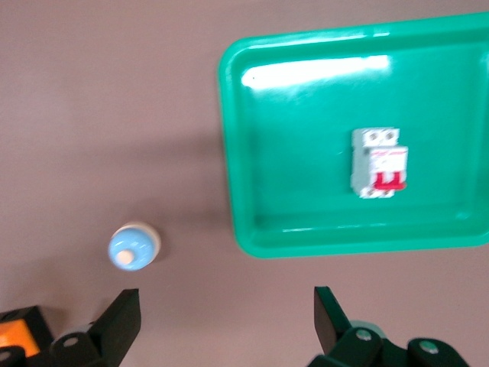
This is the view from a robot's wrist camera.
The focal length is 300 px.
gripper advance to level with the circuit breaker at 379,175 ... 15.1 cm
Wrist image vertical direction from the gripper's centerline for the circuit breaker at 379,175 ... up
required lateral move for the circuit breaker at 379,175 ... right
